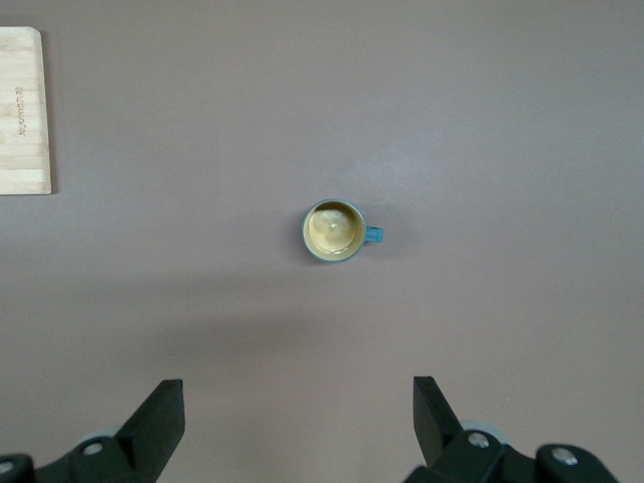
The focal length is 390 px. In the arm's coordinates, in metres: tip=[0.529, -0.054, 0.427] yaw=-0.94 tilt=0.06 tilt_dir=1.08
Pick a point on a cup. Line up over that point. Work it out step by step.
Cup: at (336, 231)
Going straight down, the gripper lands at: (322, 265)
Gap right in the image ~ 0.022 m
Gap up in the image ~ 0.051 m
Image right, in the arm's axes = (cos(yaw), sin(yaw)) = (cos(-0.94), sin(-0.94)) = (0.590, -0.808)
Image up, in the arm's axes = (-sin(yaw), cos(yaw)) = (0.808, 0.590)
Move = gap right * image right + gap up * image up = 0.022 * (0.590, -0.808) + 0.051 * (0.808, 0.590) = (0.054, 0.012) m
Goal = tip + move = (0.529, -0.054) + (0.054, 0.012) = (0.583, -0.042) m
Distance to move = sqrt(0.054**2 + 0.012**2) = 0.055 m
Lined up to begin with (within 0.02 m)? 0.055 >= 0.02, so no
